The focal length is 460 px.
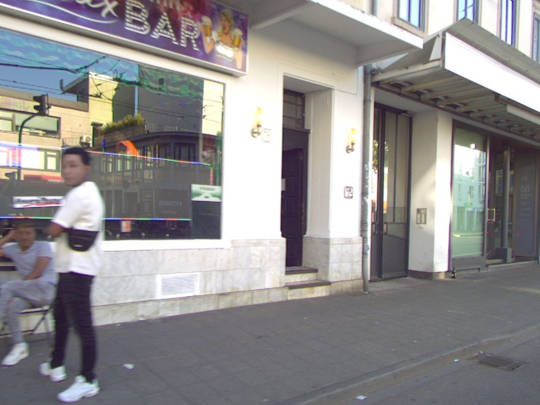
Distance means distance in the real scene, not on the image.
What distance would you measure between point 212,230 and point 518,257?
458 inches

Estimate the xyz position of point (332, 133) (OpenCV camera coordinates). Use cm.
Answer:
(103, -113, 801)

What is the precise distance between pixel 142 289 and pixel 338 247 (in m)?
3.70

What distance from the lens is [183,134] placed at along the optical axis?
8272mm

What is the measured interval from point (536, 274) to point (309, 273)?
713cm

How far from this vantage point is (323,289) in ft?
25.1

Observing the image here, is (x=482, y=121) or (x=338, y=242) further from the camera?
(x=482, y=121)

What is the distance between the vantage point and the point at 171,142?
328 inches

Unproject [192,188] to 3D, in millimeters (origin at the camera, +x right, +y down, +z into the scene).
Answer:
(-1014, -179, 5932)

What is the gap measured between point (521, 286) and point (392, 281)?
2699 millimetres

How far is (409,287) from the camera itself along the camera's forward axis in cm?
912

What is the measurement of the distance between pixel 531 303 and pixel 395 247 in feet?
9.90

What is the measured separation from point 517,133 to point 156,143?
9968mm

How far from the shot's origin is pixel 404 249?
35.6ft

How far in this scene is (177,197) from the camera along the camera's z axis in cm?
587

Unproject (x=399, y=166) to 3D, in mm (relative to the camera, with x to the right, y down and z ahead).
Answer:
(2973, -788, 11096)

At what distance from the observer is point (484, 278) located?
34.8 feet

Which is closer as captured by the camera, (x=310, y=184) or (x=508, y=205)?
(x=310, y=184)

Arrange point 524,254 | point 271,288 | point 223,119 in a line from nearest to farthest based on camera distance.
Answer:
point 223,119, point 271,288, point 524,254

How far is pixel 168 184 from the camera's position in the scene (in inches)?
225

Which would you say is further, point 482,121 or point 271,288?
point 482,121

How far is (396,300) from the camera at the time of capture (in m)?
7.86

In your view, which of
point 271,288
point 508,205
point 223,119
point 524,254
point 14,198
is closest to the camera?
point 14,198
